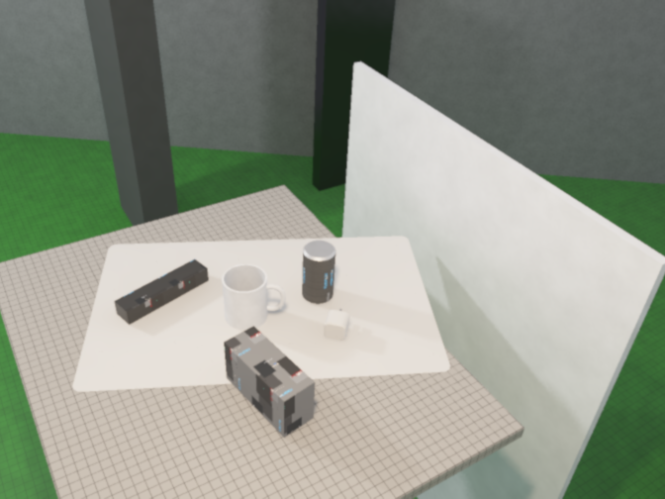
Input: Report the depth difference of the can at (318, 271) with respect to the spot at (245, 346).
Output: 0.17 m, approximately.
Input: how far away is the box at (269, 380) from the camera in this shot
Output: The box at (269, 380) sits about 1.07 m away.
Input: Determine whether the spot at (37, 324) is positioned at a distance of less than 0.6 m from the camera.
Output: no
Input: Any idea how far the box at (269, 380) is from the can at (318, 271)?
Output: Close to 0.30 m.
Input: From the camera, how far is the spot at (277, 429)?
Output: It's 1.10 m away.
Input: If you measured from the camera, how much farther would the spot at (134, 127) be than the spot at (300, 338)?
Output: Roughly 1.30 m.
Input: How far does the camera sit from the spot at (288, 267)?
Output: Looks like 1.45 m.
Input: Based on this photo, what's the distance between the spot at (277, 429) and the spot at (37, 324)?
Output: Approximately 0.54 m.
